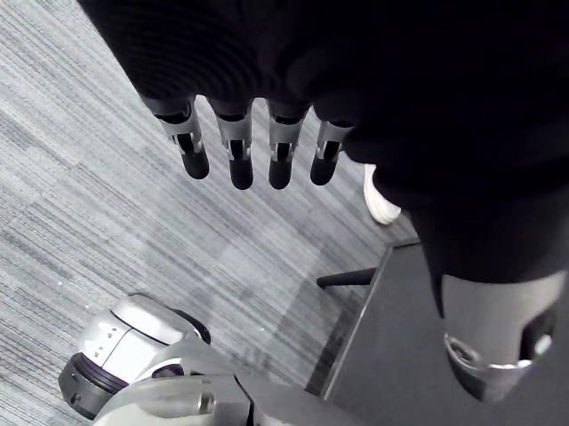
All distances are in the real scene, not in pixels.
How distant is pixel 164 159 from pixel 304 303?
0.490m

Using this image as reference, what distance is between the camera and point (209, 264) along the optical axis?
1.997ft

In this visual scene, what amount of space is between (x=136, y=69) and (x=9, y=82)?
0.698m

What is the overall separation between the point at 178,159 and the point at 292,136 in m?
0.559

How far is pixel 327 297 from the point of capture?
2.419 ft

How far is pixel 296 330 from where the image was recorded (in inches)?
26.75

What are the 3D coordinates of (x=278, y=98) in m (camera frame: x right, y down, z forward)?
(-0.003, -0.037, 0.078)

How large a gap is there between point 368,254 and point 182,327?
2.124 feet

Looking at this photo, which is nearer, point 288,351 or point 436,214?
point 436,214

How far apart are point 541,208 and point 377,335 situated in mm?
401

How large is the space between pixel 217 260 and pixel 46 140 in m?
0.402

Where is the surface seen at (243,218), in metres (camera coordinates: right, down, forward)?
(-0.118, -0.011, 0.666)

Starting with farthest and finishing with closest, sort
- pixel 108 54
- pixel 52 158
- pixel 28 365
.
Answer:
pixel 108 54 > pixel 52 158 > pixel 28 365

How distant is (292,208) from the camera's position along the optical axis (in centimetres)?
73.6

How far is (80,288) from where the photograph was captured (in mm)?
494

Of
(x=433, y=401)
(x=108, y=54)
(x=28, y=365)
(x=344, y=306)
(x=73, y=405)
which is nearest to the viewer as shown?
(x=73, y=405)

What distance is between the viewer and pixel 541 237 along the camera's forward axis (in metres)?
0.046

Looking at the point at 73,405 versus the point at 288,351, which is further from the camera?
the point at 288,351

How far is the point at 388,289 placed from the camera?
1.453ft

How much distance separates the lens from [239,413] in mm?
102

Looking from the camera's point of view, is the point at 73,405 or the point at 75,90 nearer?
the point at 73,405

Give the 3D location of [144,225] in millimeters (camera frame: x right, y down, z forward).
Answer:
(-306, 5, 561)

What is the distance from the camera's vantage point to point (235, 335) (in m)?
0.608
